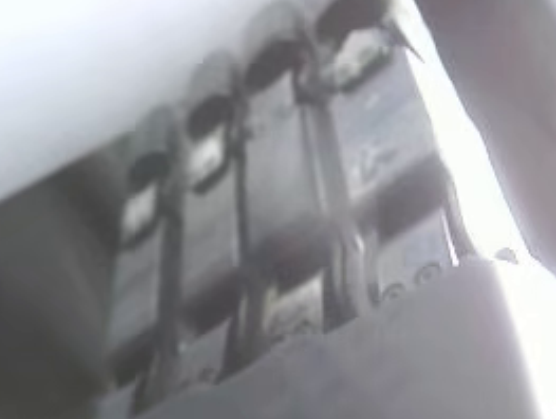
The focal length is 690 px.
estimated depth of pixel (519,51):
0.690 metres
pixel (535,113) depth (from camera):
0.693 metres
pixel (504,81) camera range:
0.701 metres
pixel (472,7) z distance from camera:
0.702 metres
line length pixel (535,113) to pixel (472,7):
0.116 metres
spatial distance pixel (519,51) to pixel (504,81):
0.029 metres
